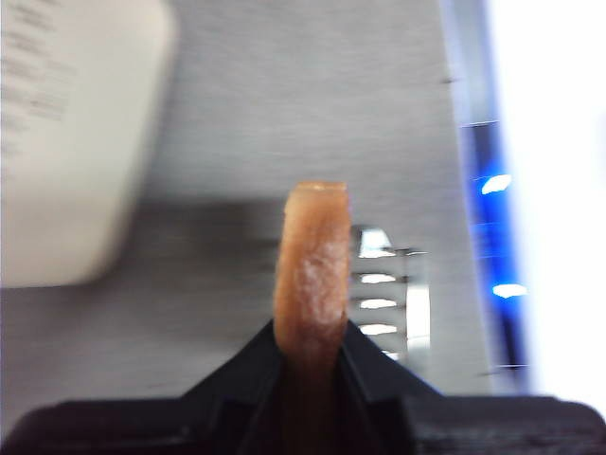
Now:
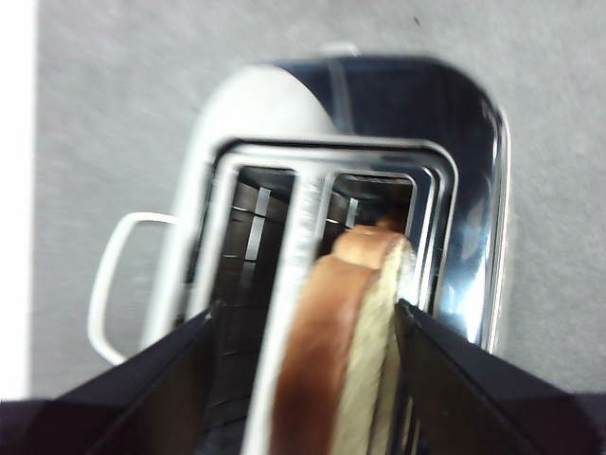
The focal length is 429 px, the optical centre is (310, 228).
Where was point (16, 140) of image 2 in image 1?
out of view
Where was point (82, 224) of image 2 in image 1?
out of view
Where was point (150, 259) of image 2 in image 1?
out of view
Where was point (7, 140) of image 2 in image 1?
out of view
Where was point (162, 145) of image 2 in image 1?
out of view
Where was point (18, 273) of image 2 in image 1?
out of view
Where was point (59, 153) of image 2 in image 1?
out of view
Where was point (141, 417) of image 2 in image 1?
on the gripper
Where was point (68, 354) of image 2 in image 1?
out of view
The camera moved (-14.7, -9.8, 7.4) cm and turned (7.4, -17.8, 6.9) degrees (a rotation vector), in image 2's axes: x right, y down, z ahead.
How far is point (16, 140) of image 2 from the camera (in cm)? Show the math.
Match in image 1: out of view, so can't triangulate
Depth ~ 59.2 cm
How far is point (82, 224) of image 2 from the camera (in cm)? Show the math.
Match in image 1: out of view, so can't triangulate
Depth ~ 52.5 cm
